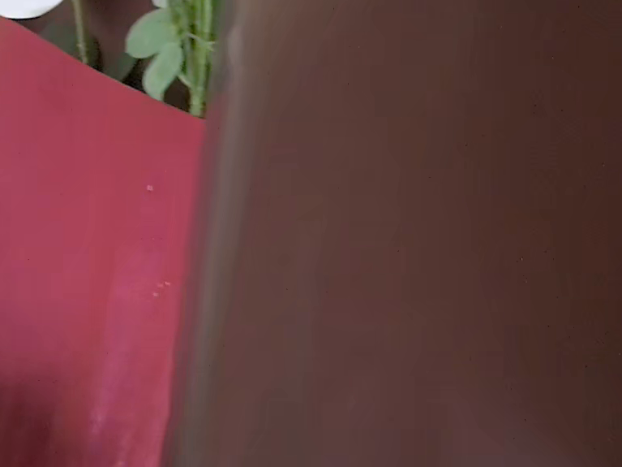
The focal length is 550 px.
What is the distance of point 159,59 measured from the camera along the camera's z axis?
27.5cm

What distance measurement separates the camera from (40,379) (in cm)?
25.6

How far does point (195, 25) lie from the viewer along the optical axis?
27.4 centimetres

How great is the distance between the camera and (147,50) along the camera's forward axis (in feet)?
0.928

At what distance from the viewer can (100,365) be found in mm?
252
